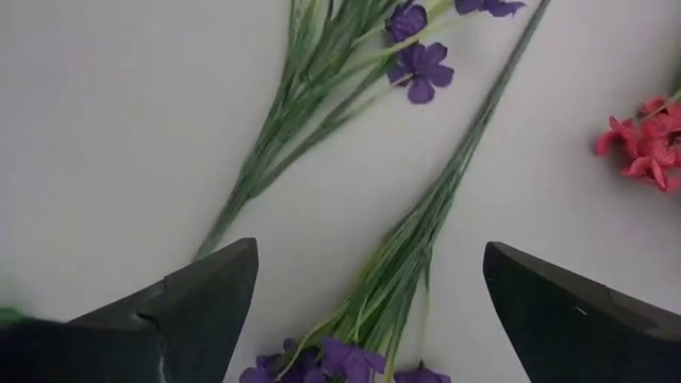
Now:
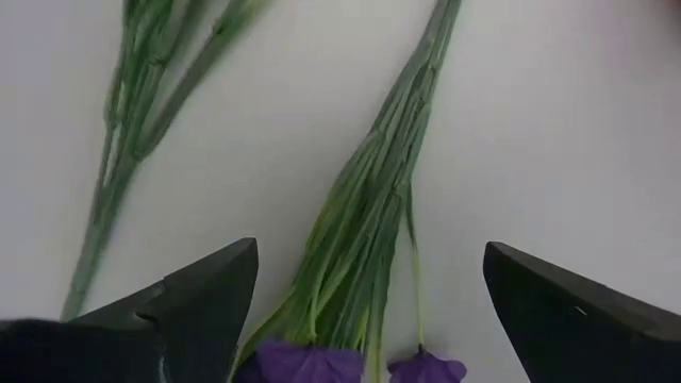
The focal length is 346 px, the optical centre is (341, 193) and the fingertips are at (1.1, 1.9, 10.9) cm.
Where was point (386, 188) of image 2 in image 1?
[418, 247]
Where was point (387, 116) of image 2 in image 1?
[426, 202]
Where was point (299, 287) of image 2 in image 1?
[351, 303]
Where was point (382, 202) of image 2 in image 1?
[414, 256]
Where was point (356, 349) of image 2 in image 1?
[380, 355]
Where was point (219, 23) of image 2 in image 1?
[325, 121]
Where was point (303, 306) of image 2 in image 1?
[352, 316]
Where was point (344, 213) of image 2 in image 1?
[387, 259]
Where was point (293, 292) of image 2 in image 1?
[345, 306]
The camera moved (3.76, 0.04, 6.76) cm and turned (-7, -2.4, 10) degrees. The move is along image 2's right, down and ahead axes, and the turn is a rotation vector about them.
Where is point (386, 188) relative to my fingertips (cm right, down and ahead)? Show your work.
Same point in image 1: (418, 247)
Lens distortion: small
Corrected for the turn = (418, 247) rotated by (7, 2.4, -10) degrees = (437, 189)
Shift in x = 437 − 386 = 51 px
Pixels from centre = 437 − 341 = 96 px
Depth = (focal length × move right − pixels from centre × move ahead) / shift = (346 × 3.76 − 96 × 6.76) / 51 = (1300.96 − 648.96) / 51 = 652 / 51 = 12.8 cm
Right of the camera = (x − centre x) × depth / focal length = (386 − 341) × 12.8 / 346 = 1.7 cm
Down from the camera = (y − centre y) × depth / focal length = (188 − 193) × 12.8 / 346 = -0.2 cm
Offset = (right, down, depth) − fingertips = (1.7, -0.2, 12.8) − (1.1, 1.9, 10.9) = (0.6, -2.1, 1.9) cm
Between the fingers? no
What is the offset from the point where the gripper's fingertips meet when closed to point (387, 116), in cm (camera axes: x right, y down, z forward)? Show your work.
Same point in image 1: (426, 202)
Lens distortion: small
Corrected for the turn = (426, 202) rotated by (7, 2.4, -10) degrees = (439, 143)
Shift in x = 439 − 387 = 52 px
Pixels from centre = 439 − 341 = 98 px
Depth = (focal length × move right − pixels from centre × move ahead) / shift = (346 × 3.76 − 98 × 6.76) / 52 = (1300.96 − 662.48) / 52 = 638.48 / 52 = 12.3 cm
Right of the camera = (x − centre x) × depth / focal length = (387 − 341) × 12.3 / 346 = 1.6 cm
Down from the camera = (y − centre y) × depth / focal length = (116 − 193) × 12.3 / 346 = -2.7 cm
Offset = (right, down, depth) − fingertips = (1.6, -2.7, 12.3) − (1.1, 1.9, 10.9) = (0.5, -4.6, 1.4) cm
Between the fingers? no
